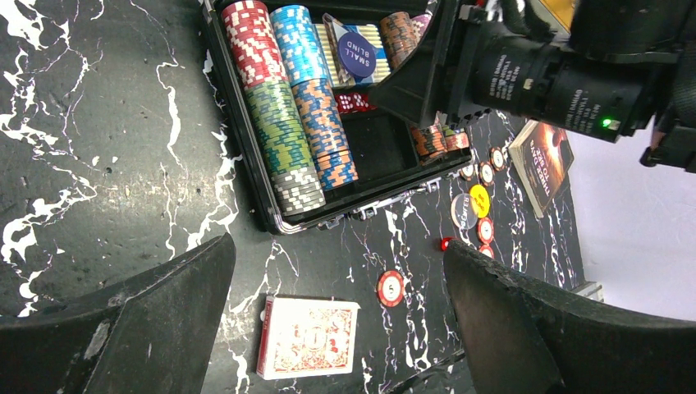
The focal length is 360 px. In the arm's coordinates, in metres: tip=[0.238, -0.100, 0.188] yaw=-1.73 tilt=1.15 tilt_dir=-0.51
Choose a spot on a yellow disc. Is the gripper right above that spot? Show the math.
Yellow disc: pixel (479, 193)
Spot straight below the gripper: (206, 249)
Error right in the image: about 0.387 m
Error up in the image: about 0.086 m
Image right, in the arm's axes = (cos(yaw), sin(yaw)) = (cos(-1.73), sin(-1.73)) = (-0.159, -0.987)
Image up, in the arm's axes = (-sin(yaw), cos(yaw)) = (0.987, -0.159)
Move = error right * image right + error up * image up = 0.387 * (-0.159, -0.987) + 0.086 * (0.987, -0.159) = (0.023, -0.396) m
Goal = tip + move = (0.238, -0.100) + (0.023, -0.396) = (0.261, -0.496) m
Distance to move = sqrt(0.023^2 + (-0.396)^2) = 0.397 m
Lined up (within 0.02 m)? 0.397 >= 0.02, so no
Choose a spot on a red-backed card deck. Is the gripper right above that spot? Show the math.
Red-backed card deck: pixel (308, 336)
Spot straight below the gripper: (206, 249)
Error right in the image: about 0.086 m
Error up in the image: about -0.075 m
Image right, in the arm's axes = (cos(yaw), sin(yaw)) = (cos(-1.73), sin(-1.73)) = (-0.159, -0.987)
Image up, in the arm's axes = (-sin(yaw), cos(yaw)) = (0.987, -0.159)
Move = error right * image right + error up * image up = 0.086 * (-0.159, -0.987) + (-0.075) * (0.987, -0.159) = (-0.088, -0.073) m
Goal = tip + move = (0.238, -0.100) + (-0.088, -0.073) = (0.150, -0.173) m
Distance to move = sqrt((-0.088)^2 + (-0.073)^2) = 0.114 m
Lined up (within 0.02 m)? 0.114 >= 0.02, so no
